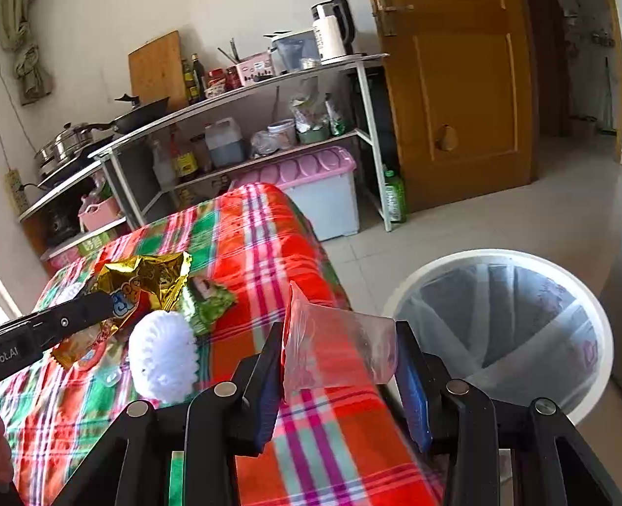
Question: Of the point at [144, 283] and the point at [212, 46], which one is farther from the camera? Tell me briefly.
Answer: The point at [212, 46], I'd say.

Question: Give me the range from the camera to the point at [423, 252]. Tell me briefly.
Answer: 1.099 metres, roughly.

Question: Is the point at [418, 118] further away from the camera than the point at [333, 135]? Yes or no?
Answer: no

